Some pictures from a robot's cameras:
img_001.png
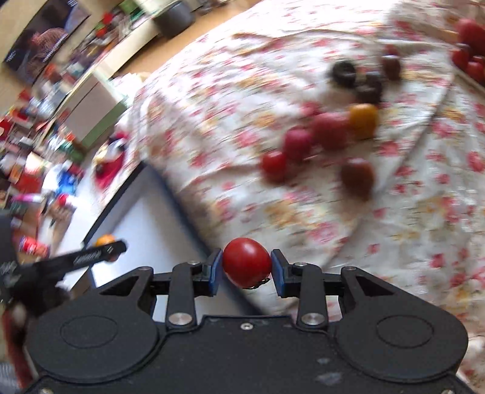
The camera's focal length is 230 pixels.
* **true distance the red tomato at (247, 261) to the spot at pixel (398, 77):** 29.1 centimetres
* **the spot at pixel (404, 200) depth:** 17.4 centimetres
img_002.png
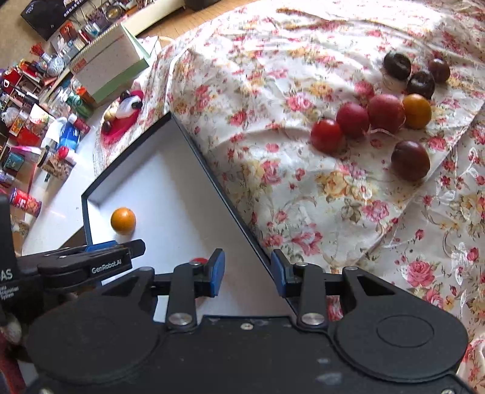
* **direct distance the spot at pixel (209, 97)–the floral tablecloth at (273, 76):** 9.6 centimetres
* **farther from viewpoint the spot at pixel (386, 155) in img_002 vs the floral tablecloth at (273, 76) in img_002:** the floral tablecloth at (273, 76) in img_002
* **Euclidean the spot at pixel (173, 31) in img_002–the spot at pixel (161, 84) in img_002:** 165.3 centimetres
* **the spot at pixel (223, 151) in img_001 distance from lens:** 27.1 centimetres
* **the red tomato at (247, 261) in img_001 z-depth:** 12.7 centimetres
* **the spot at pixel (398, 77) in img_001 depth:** 21.5 centimetres
